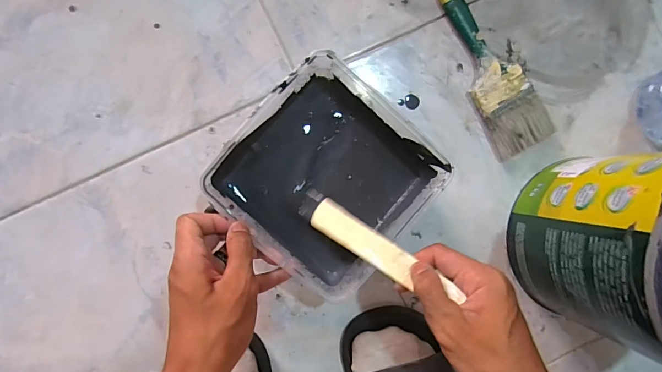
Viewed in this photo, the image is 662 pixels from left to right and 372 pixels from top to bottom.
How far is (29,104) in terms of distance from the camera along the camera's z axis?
395 mm

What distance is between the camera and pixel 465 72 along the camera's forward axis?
1.418 ft

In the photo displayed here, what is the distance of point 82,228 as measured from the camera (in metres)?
0.401

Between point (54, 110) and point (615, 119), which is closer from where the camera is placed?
point (54, 110)

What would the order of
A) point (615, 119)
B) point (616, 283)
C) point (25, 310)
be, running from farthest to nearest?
1. point (615, 119)
2. point (25, 310)
3. point (616, 283)

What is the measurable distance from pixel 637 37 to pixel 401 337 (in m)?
0.419

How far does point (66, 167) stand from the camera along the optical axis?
39.7cm

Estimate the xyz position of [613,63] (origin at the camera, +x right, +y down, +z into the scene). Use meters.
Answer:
(0.314, -0.136, 0.445)

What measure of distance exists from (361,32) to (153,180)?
26.3 cm

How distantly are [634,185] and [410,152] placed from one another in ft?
0.598

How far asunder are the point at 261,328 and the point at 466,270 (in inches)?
8.77

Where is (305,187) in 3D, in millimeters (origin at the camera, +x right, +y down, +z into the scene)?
(-25, 1, 384)

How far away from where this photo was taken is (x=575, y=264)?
13.25 inches

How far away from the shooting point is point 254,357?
1.289 feet

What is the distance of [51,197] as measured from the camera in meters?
0.398

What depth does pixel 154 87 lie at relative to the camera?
403 mm

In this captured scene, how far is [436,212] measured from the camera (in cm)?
43.2

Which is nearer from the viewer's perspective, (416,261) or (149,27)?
(416,261)

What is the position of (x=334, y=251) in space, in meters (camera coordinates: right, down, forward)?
(0.003, 0.063, 0.390)

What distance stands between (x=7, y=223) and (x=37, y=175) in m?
0.055

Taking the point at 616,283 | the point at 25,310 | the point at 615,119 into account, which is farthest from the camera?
the point at 615,119

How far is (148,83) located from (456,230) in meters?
0.355
